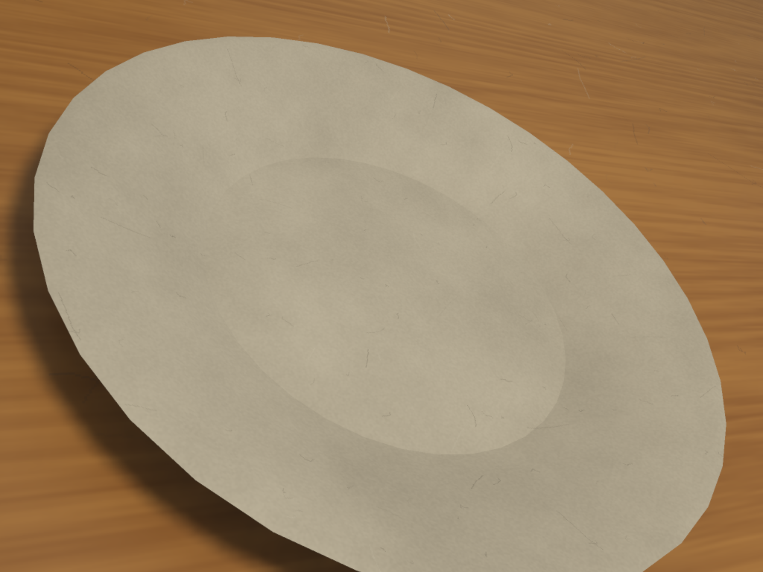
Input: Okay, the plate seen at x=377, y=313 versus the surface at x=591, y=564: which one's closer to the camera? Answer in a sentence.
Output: The surface at x=591, y=564 sits closer.
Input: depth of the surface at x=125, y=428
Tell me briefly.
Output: Around 16.3 centimetres.
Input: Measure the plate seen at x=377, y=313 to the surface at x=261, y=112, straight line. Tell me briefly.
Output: Around 7.3 centimetres.
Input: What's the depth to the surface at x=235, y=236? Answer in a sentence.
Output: The surface at x=235, y=236 sits about 20.8 centimetres away.
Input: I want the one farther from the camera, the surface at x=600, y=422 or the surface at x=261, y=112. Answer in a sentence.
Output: The surface at x=261, y=112 is further.
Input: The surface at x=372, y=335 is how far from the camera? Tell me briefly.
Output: 20.3 centimetres from the camera.
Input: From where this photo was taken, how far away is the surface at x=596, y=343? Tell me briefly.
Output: Estimated at 23.1 centimetres.
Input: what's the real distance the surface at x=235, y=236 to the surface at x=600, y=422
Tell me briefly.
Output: Straight line: 10.4 centimetres.
